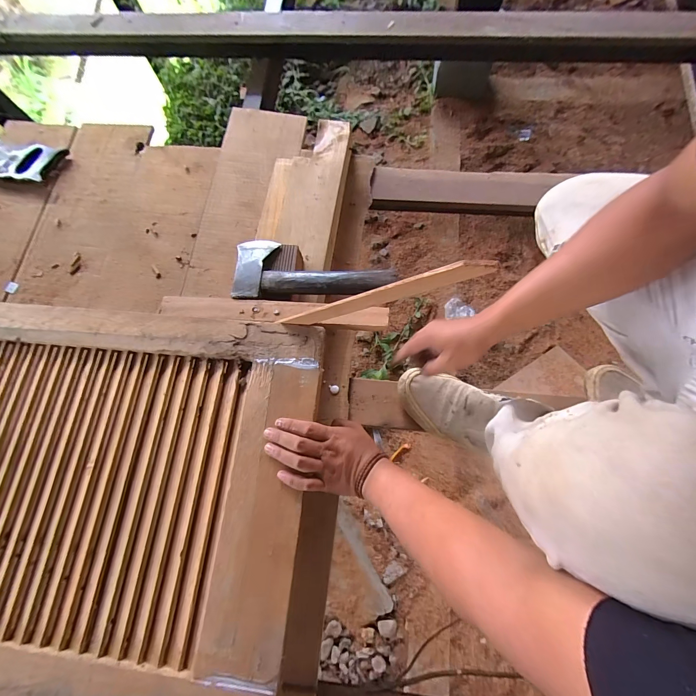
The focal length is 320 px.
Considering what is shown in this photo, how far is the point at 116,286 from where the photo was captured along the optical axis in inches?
26.92

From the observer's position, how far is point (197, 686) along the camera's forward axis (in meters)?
0.369

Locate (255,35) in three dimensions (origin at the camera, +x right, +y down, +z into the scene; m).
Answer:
(-0.258, -0.872, 0.898)

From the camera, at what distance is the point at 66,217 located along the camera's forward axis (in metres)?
0.736

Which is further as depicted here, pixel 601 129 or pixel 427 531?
pixel 601 129

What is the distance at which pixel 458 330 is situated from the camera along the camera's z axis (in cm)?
44.5

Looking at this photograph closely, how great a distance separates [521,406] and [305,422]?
305 millimetres

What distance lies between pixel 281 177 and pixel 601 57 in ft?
3.259

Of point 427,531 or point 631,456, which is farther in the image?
point 427,531

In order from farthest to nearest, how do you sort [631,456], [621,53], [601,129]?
[601,129], [621,53], [631,456]

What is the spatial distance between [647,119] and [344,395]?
7.992ft

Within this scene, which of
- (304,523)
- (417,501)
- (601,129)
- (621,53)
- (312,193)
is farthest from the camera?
(601,129)

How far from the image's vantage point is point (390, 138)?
6.250 feet

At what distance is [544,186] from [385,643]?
1.591 metres

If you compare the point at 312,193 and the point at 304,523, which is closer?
the point at 304,523

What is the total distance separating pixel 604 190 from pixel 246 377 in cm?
55.9

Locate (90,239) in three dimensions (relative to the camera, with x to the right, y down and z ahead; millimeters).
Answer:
(-574, -241, 717)

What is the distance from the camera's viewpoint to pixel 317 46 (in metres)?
0.909

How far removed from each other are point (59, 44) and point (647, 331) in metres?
1.621

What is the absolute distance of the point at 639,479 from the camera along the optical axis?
15.8 cm

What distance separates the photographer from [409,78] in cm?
197.0

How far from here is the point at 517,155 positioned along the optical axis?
70.45 inches

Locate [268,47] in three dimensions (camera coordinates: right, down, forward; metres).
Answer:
(-0.228, -0.864, 0.926)
